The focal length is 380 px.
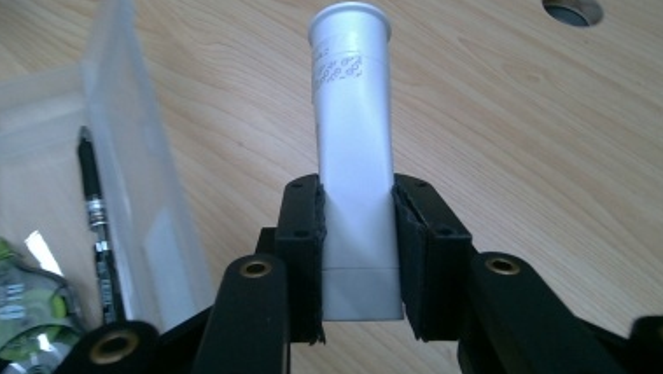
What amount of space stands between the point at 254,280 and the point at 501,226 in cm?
19.1

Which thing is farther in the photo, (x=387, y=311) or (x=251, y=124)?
(x=251, y=124)

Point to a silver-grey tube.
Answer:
(354,144)

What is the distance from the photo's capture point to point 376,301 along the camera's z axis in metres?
0.085

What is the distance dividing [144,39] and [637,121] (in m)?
0.355

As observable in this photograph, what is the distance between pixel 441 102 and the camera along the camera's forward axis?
0.261 metres

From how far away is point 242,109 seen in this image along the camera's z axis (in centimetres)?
25.0

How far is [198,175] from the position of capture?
0.741ft

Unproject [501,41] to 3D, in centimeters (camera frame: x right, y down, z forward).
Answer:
(13.1, -11.3, 29.2)

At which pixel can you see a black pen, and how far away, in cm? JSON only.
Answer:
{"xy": [93, 222], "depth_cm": 20.4}

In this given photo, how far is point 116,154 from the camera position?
0.230 m

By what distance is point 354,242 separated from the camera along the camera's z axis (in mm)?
88

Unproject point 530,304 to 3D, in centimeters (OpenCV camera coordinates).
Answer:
(3.0, 1.8, 5.9)

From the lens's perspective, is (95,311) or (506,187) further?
(506,187)

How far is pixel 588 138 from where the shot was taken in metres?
0.252

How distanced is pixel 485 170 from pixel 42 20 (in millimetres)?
341

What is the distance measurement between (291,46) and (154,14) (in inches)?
4.43

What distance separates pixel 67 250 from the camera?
201 millimetres

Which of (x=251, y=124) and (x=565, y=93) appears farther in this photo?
(x=565, y=93)
